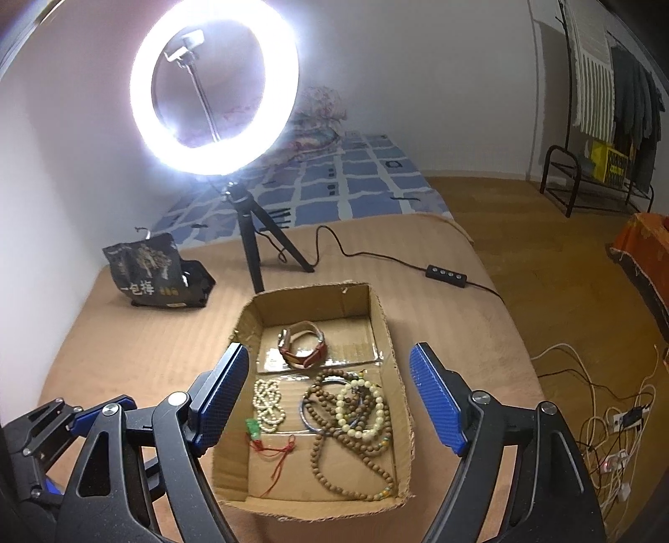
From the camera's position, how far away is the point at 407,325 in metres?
0.332

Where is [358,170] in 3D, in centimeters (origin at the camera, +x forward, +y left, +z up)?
(84.6, -10.2, 37.8)

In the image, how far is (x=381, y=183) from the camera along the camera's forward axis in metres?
0.733

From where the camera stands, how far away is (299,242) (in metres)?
0.518

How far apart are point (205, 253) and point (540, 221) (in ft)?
4.982

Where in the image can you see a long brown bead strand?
(315, 459)

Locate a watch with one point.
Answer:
(303, 345)

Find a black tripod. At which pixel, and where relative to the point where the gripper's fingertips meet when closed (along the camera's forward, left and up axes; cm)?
(255, 247), offset (23.4, 10.8, 8.1)

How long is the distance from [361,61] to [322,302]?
142.3cm

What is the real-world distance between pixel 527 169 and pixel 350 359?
1.993m

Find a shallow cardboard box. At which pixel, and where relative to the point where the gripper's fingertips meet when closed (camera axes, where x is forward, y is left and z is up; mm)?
(382, 338), offset (145, -58, -30)

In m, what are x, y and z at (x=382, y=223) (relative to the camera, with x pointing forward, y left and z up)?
(0.531, -0.114, 0.116)

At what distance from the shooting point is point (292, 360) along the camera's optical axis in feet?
0.957

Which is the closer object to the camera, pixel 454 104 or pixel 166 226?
pixel 166 226

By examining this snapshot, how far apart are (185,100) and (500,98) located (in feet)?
5.802

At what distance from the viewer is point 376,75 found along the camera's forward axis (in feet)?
3.588

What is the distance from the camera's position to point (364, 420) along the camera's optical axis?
9.33 inches

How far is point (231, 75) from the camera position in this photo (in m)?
0.208

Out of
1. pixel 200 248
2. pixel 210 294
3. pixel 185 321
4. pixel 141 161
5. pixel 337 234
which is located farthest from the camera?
pixel 141 161

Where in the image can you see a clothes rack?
[570,90]

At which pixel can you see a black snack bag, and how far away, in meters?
[155, 272], 0.386 meters

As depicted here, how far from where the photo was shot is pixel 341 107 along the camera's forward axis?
870 millimetres
